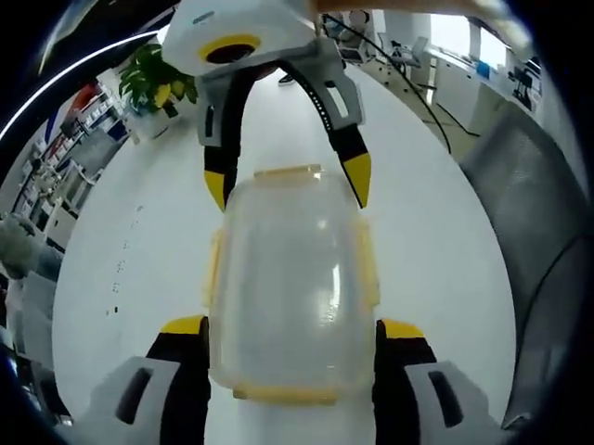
How far into the scene is the point at (406,145), counting from the camera? A rough figure will do. About 27 cm
Is the point at (391,235) less than 9 cm out from the lens? Yes or no? No
How much farther from the viewer is the point at (294,158) than the point at (199,286)? A rough figure will do. About 8 cm
So how far away from us is the point at (335,117) in this picture? A rough figure will do. About 11 cm
For the log: distance between the point at (395,93) and the point at (199,286)? A rough figure will do. About 312 cm
From the camera, how far is the point at (291,378)? A rough figure will do. About 10 cm
how far is it the point at (294,158) to the point at (406,145)
A rough figure will do. About 19 cm
